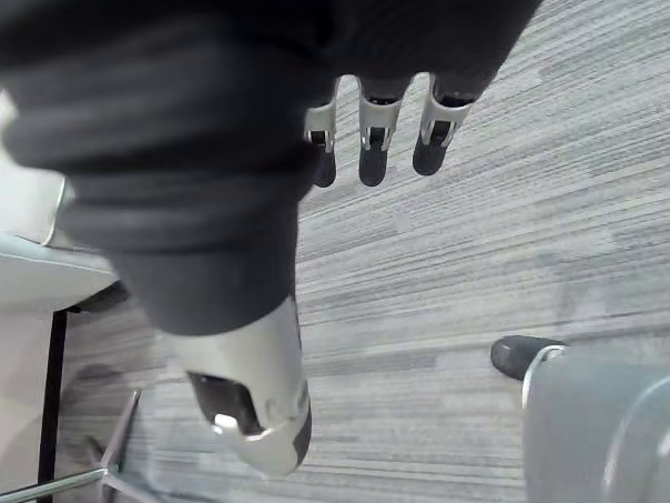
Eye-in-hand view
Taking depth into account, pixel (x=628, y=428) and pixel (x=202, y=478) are 90 cm apart.
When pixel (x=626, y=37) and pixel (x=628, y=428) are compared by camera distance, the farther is pixel (x=626, y=37).
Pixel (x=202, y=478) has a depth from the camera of 80 cm.
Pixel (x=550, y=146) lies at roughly 57 cm from the camera.
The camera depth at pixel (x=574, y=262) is 51 cm.
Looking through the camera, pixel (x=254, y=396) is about 7 cm away.
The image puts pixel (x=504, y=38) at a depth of 6 cm.
